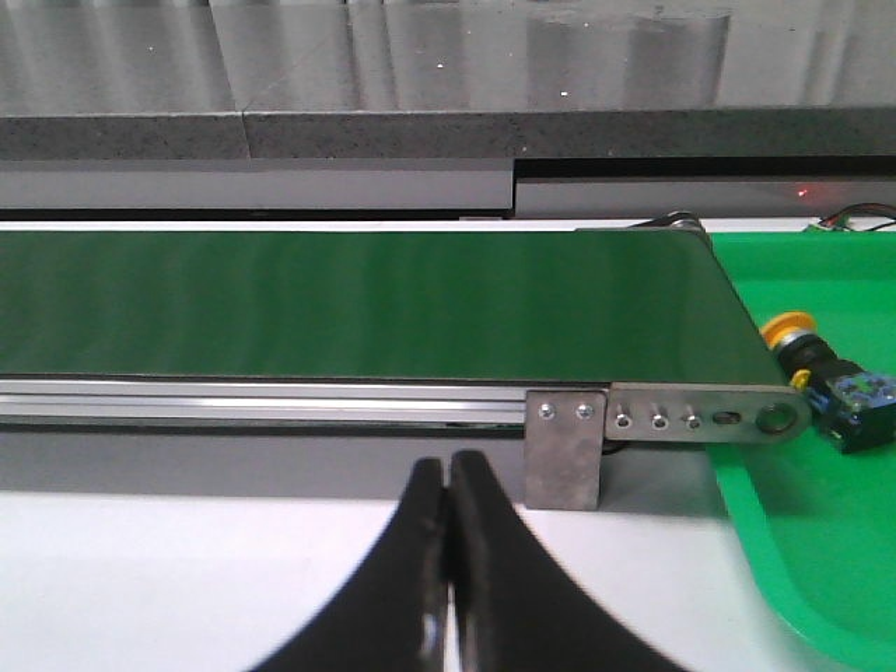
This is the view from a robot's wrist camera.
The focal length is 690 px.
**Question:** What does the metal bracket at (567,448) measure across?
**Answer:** approx. 3.4 cm

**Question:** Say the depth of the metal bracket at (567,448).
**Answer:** approx. 30.3 cm

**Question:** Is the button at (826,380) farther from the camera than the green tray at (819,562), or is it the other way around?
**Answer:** the button

